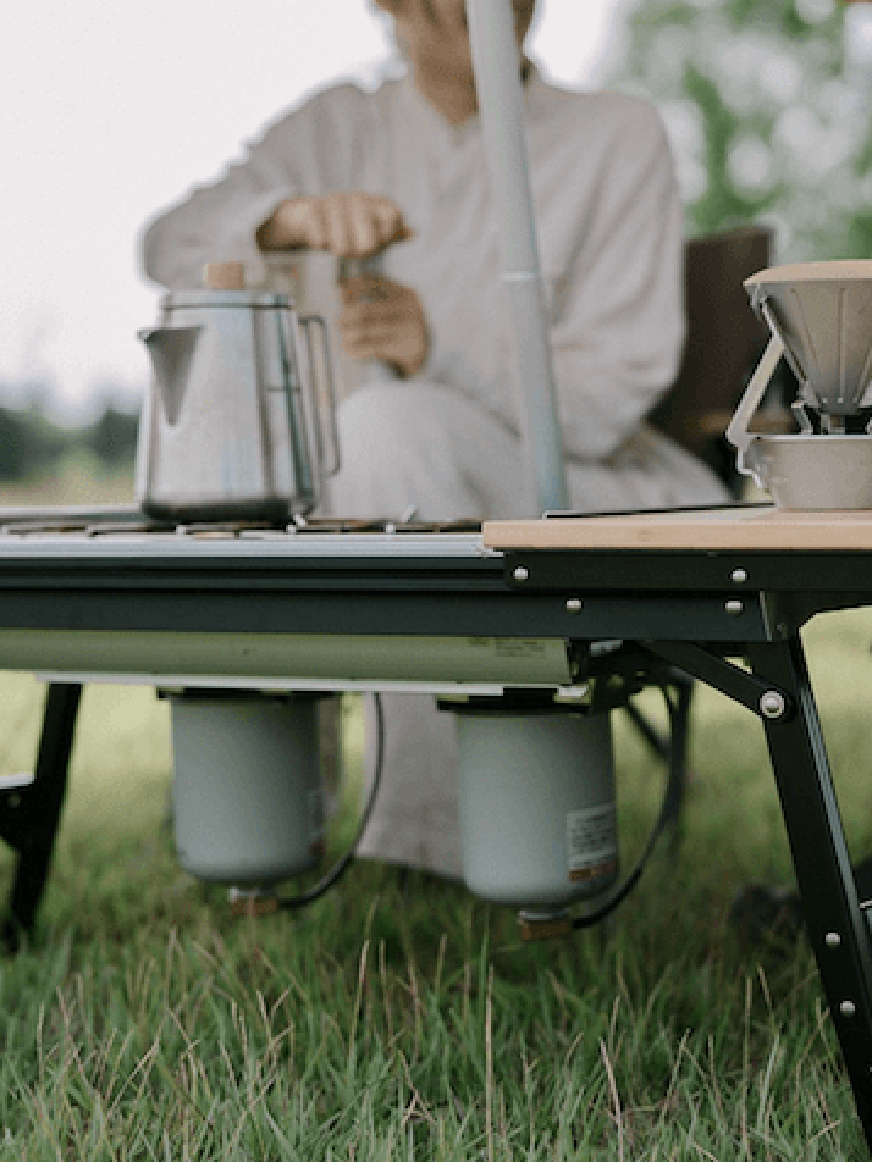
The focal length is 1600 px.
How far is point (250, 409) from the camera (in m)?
1.703
